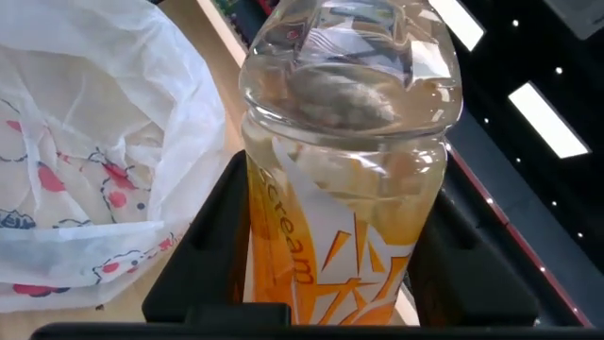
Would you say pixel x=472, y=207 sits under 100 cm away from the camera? no
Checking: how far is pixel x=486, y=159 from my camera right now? Looks like 199 cm.
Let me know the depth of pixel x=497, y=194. The depth is 192 cm.
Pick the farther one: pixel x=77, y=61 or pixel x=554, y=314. Pixel x=554, y=314, it's more distant.
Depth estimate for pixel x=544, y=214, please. Somewhere near 189 cm.
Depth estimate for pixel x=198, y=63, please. Around 36 cm.
